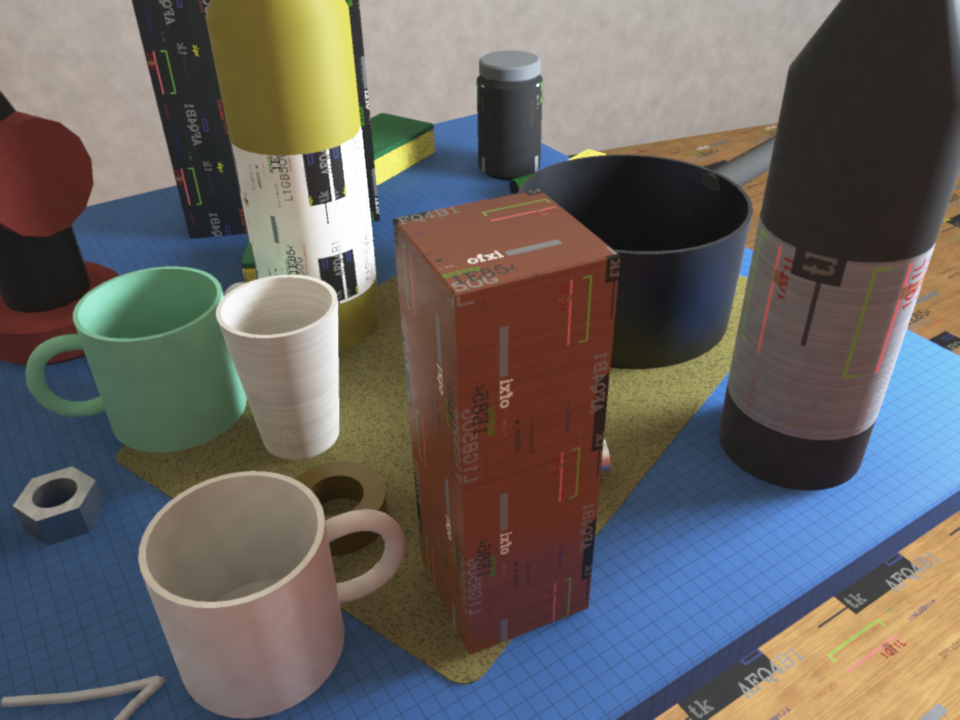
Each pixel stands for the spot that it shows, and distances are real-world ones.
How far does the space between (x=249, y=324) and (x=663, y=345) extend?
0.925ft

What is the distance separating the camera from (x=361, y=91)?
0.731 meters

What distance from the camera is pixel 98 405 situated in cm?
54.0

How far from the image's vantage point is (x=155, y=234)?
79.1 cm

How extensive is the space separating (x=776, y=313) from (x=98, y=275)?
506 millimetres

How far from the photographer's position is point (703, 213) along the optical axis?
67.0 cm

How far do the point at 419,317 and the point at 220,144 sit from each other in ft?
1.569

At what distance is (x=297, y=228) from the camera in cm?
56.3

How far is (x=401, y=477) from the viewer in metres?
0.514

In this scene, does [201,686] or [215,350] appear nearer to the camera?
[201,686]

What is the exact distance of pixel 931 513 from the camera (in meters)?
0.494

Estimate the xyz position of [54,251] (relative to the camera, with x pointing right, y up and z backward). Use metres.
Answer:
(-0.305, 0.078, -0.600)

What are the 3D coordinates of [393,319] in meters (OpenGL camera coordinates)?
(-0.068, 0.032, -0.660)

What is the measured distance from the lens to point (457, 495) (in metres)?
0.354

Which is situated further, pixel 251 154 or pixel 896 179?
pixel 251 154

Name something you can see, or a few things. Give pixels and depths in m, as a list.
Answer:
- nut (65, 515): 0.470 m
- jar (509, 114): 0.831 m

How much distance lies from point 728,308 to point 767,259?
0.173 meters

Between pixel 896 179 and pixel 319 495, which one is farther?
pixel 319 495
